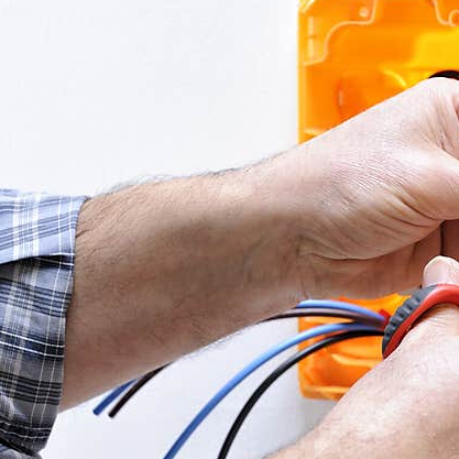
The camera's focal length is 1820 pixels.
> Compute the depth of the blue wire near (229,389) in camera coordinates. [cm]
roughly 82.0 cm
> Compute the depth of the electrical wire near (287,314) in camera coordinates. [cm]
roughly 81.5 cm
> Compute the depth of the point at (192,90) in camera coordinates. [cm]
roughly 83.2 cm
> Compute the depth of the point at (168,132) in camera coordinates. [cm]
roughly 83.9 cm
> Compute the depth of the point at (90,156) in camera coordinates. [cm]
roughly 85.4 cm
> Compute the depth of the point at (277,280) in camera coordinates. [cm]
roughly 77.6 cm
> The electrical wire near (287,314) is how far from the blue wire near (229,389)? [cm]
roughly 4.3 cm
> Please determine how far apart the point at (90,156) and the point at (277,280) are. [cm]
roughly 13.5 cm
